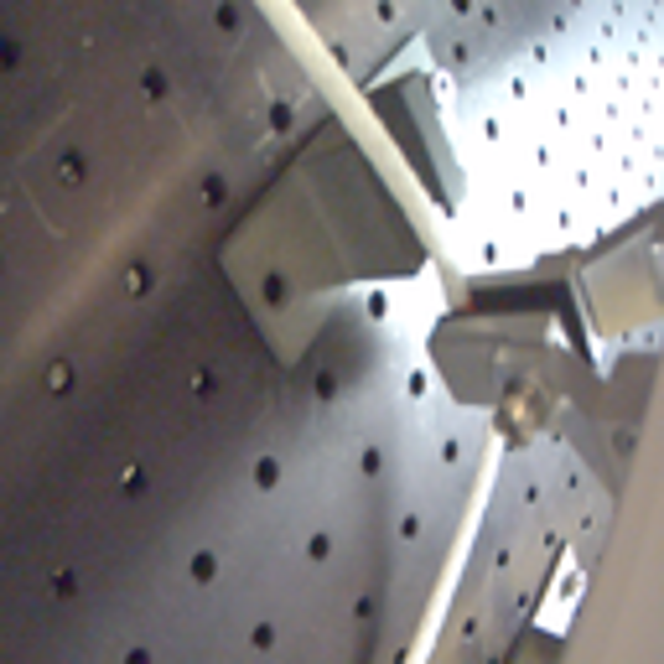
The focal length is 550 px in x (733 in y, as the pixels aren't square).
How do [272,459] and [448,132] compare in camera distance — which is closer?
[272,459]

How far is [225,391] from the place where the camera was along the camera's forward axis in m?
0.130

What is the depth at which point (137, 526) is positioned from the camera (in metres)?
0.117

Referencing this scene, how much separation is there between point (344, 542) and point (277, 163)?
81 mm

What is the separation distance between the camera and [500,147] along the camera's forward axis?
0.629ft

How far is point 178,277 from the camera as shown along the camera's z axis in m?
0.122

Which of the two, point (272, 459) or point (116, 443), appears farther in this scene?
point (272, 459)

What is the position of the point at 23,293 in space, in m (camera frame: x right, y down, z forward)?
(-0.065, -0.007, 0.101)

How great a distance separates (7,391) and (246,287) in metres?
0.058

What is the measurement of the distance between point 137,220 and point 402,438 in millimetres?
91

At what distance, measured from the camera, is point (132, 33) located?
0.368 ft

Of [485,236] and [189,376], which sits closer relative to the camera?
[189,376]

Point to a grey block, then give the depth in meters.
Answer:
[324,220], 0.140 meters

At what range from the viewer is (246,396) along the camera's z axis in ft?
0.436

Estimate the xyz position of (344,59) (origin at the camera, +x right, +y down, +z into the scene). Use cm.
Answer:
(0.2, -6.1, 15.3)

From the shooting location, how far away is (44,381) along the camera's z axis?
0.104m

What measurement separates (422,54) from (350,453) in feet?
0.311

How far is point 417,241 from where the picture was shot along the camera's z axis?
12.4 cm
